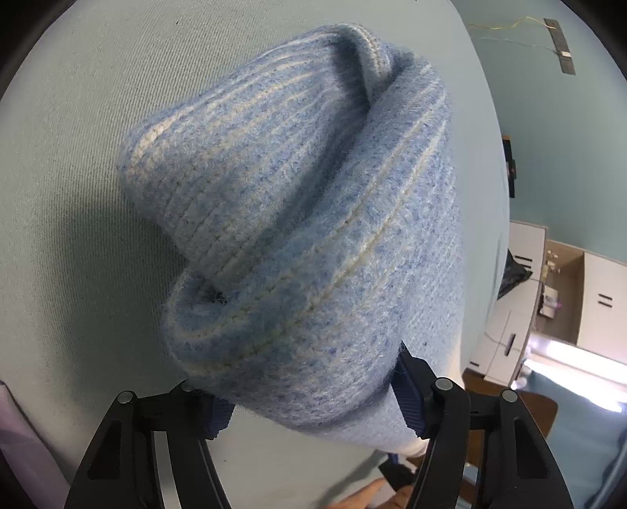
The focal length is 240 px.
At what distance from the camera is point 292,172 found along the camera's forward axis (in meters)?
0.097

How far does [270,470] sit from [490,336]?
1.487 metres

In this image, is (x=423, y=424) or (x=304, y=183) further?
(x=304, y=183)

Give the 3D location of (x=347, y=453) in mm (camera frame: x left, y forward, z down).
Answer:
(-46, 280, 267)

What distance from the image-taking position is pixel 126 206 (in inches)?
2.99

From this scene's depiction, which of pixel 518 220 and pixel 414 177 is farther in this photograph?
pixel 518 220

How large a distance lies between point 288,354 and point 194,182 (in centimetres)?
6.7

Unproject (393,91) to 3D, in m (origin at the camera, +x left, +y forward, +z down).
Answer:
(-0.037, 0.087, -0.085)

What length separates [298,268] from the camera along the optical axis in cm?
6.6

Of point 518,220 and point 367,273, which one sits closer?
point 367,273

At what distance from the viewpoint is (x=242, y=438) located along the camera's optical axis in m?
0.149

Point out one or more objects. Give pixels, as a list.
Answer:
- pale table cover [78,157]
- soft blue knit hat [298,219]

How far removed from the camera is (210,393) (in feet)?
0.235

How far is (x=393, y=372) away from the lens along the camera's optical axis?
100mm

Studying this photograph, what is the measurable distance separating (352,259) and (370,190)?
25 millimetres

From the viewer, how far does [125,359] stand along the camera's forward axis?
0.087m

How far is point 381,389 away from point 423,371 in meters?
0.021

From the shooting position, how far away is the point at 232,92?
77 millimetres
